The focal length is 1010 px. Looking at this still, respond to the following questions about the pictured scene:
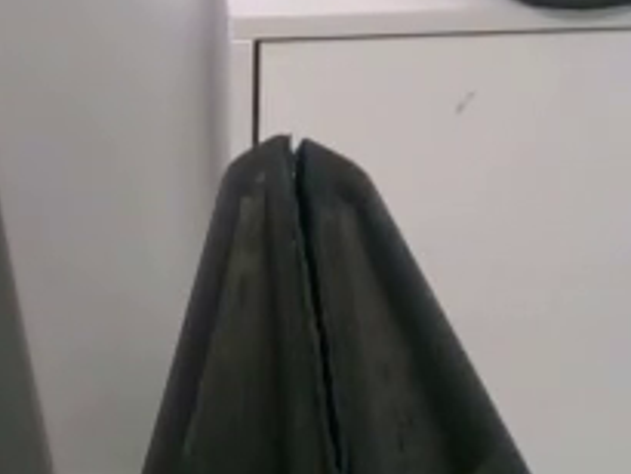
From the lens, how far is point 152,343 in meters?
0.946

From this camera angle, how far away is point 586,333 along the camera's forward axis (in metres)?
0.540

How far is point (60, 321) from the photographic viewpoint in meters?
0.915

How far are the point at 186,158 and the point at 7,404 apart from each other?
9.96 inches

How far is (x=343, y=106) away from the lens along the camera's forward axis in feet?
1.396

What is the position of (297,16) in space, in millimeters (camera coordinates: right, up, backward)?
(-9, 87, -399)

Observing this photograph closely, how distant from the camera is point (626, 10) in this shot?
419 millimetres

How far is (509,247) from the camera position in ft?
1.616

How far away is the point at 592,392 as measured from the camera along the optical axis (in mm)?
572

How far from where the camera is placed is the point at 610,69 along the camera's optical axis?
17.02 inches

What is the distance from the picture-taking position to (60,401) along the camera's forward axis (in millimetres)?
999

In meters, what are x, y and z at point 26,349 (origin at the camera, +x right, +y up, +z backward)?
(-0.268, -0.104, -0.906)

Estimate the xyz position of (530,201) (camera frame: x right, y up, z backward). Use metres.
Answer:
(0.097, 0.016, -0.475)
